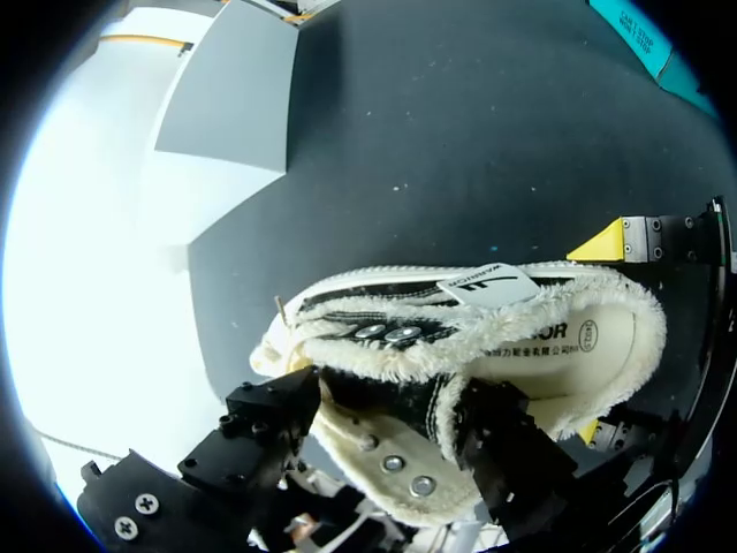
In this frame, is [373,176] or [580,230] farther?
[373,176]

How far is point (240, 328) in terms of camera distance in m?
0.301

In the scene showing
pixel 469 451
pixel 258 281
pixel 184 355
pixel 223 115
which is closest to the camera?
pixel 469 451

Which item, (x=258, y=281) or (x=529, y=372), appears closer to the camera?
(x=529, y=372)

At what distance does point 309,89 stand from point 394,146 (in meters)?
0.148

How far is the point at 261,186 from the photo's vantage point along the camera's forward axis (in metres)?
0.236

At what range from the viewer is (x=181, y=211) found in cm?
23.0

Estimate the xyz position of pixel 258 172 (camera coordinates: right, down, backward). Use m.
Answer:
(-0.114, -0.108, -0.200)

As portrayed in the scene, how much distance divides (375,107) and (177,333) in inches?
55.29

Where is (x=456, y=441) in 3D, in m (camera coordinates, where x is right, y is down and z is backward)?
(0.032, 0.062, -0.076)

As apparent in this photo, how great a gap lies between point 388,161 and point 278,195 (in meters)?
0.130

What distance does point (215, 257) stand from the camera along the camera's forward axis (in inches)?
12.83

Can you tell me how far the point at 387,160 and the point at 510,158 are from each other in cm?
8.8

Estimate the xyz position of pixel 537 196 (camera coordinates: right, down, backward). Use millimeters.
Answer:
(96, -51, -115)

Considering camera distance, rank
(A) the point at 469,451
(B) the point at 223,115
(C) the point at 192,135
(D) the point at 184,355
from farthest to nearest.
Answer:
(D) the point at 184,355 → (B) the point at 223,115 → (C) the point at 192,135 → (A) the point at 469,451

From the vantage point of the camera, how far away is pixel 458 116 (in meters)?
0.131

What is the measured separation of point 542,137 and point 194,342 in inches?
60.09

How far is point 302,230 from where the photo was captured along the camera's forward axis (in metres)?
0.213

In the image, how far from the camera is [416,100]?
0.474ft

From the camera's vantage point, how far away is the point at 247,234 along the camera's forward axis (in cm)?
26.7

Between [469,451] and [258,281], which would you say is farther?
[258,281]

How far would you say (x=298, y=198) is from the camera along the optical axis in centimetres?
21.3

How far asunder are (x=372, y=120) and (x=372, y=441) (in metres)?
0.215
